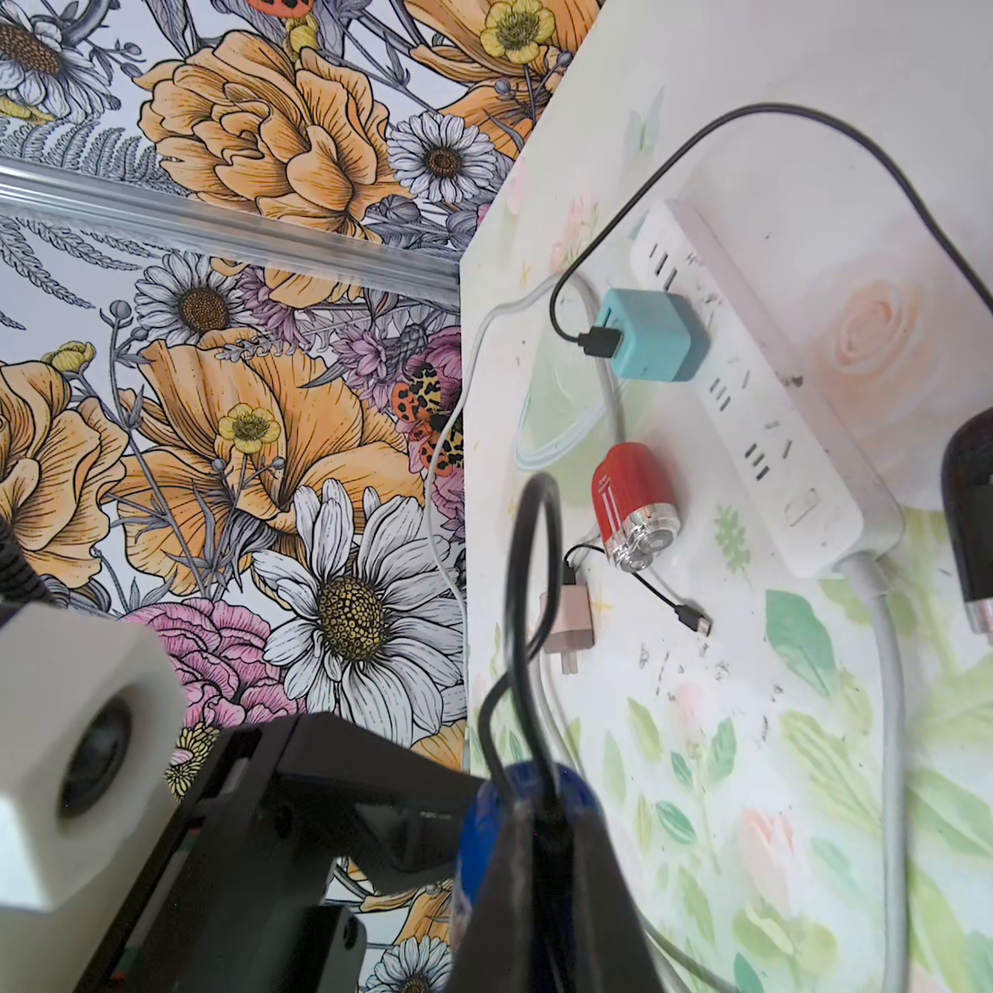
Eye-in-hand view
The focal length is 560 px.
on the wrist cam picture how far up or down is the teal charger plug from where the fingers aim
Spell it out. up by thirty-five millimetres
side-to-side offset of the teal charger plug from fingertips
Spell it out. right by fifty-two millimetres
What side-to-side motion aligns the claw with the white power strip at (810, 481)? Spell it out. right by one hundred five millimetres
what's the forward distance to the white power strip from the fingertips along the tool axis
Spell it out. one hundred forty-eight millimetres
